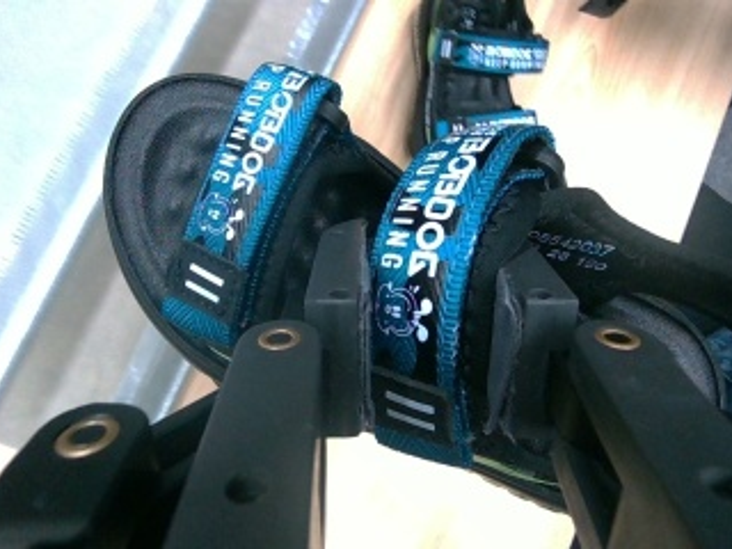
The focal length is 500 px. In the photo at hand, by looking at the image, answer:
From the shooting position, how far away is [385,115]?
38.8cm

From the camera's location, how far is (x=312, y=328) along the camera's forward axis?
0.082 m

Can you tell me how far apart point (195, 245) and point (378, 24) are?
343 millimetres

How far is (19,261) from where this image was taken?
1.205ft

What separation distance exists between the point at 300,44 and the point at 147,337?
0.253 meters

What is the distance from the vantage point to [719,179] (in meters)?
1.048

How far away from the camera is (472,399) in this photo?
94 mm

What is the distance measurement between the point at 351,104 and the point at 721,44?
1.023 ft

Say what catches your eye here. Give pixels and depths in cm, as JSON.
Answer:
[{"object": "sandal", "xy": [243, 229], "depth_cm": 11.4}]

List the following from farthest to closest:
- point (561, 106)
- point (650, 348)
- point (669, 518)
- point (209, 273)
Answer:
1. point (561, 106)
2. point (209, 273)
3. point (650, 348)
4. point (669, 518)

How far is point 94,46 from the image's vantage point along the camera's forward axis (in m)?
0.393

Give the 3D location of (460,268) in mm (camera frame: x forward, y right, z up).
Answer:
(88, 17, 1)

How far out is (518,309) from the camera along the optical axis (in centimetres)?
8.4

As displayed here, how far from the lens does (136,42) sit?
1.292 feet

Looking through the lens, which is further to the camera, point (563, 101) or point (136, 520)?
point (563, 101)

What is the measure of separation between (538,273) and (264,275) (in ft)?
0.208

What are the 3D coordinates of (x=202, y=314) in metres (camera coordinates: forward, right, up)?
(0.124, -0.040, -0.010)

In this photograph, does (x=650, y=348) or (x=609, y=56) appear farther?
(x=609, y=56)
